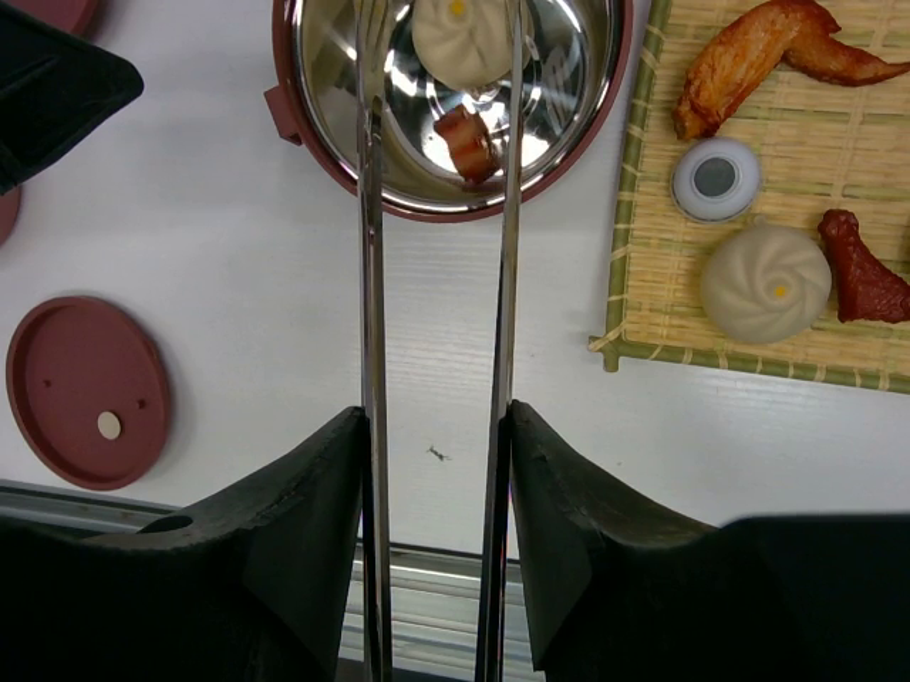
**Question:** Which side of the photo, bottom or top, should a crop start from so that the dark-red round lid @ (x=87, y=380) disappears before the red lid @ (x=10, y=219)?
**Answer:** bottom

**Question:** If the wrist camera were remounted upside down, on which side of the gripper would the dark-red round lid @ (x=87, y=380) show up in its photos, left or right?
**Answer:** right

